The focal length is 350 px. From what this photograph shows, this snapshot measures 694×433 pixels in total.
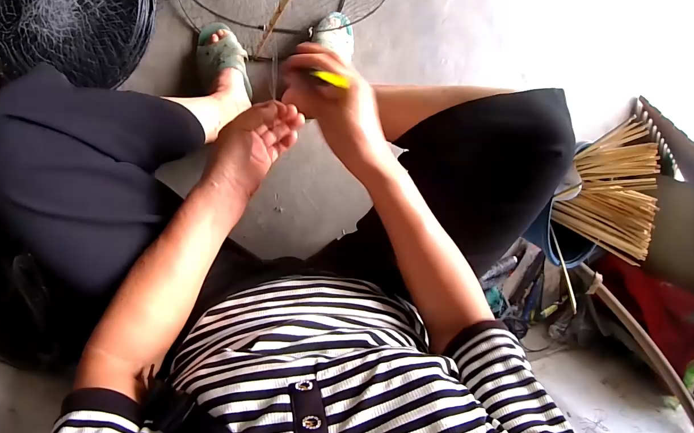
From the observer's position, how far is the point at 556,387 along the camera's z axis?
0.800 m

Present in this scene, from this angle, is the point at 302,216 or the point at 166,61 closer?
the point at 166,61

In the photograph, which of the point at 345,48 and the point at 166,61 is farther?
the point at 345,48

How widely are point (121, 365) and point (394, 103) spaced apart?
1.465ft

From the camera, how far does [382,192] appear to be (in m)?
0.333

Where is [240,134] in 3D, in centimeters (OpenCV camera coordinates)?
(-10.9, -8.5, 34.2)

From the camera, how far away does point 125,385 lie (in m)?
0.231

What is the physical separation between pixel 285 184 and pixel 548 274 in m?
0.896

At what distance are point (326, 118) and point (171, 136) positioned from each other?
22.2 centimetres

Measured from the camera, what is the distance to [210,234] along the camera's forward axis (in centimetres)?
33.1

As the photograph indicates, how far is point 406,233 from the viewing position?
13.32 inches

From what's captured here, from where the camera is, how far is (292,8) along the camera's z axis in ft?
1.851

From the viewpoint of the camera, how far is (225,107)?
1.603ft

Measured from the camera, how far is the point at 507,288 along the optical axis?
91.9 cm

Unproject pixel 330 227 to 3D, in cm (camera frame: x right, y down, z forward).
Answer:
(-3.4, 2.4, 72.3)

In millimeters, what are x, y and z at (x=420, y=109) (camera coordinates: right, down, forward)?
(103, -142, 452)

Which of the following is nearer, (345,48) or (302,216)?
(345,48)

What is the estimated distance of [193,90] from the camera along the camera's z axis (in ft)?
1.714

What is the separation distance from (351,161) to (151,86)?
452 mm

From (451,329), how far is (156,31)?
2.165ft

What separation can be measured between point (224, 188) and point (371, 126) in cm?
15.7
